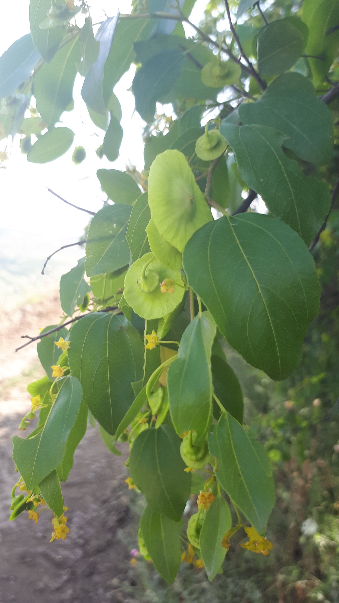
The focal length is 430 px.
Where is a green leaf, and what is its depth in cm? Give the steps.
Location: (256, 287)
Edges: (222, 218), (294, 369)
Size in the image = √((294 − 222)² + (369 − 218)²) = 167 px
True size ≈ 4.6 cm
Depth = focal length × true size ÷ size in the image = 430 × 4.6 ÷ 167 = 11.8 cm
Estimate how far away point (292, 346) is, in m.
0.117
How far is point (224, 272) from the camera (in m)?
0.120
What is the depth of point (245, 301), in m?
0.116
